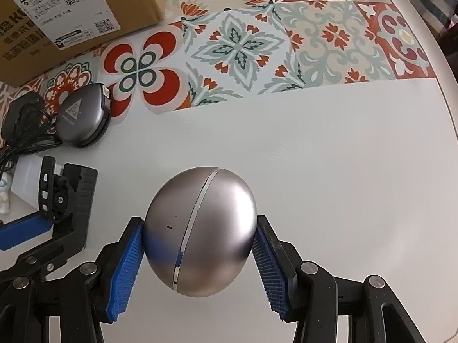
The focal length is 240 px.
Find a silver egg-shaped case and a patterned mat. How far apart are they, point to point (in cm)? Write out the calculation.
Silver egg-shaped case: at (199, 232), depth ~ 9.5 cm
Patterned mat: at (292, 20), depth ~ 18.0 cm
Gap in the image plane ~ 17.8 cm
Depth gap = 18.0 - 9.5 = 8.5 cm
Straight-line distance = sqrt(gap in the image plane**2 + depth gap**2) = sqrt(17.8**2 + 8.5**2) = 19.7 cm
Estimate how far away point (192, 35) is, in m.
0.199
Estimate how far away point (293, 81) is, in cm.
16.9
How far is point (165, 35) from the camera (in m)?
0.206
